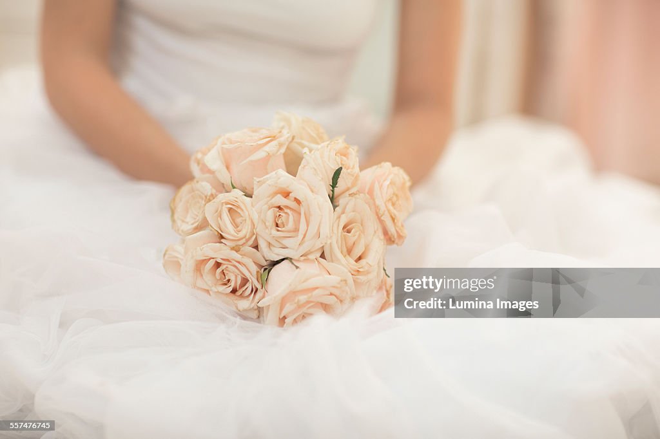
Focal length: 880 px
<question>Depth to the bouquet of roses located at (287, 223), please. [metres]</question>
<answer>Around 0.75 m.</answer>
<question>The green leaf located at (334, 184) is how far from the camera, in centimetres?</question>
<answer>Around 78 cm.</answer>
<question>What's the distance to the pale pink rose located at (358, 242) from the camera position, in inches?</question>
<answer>Around 31 in.</answer>
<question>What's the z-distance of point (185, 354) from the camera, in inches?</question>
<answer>Around 29 in.</answer>
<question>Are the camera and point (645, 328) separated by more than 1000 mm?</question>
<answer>No.</answer>
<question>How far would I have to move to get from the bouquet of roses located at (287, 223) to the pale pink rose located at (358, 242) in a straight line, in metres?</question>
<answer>Around 0.07 m.</answer>
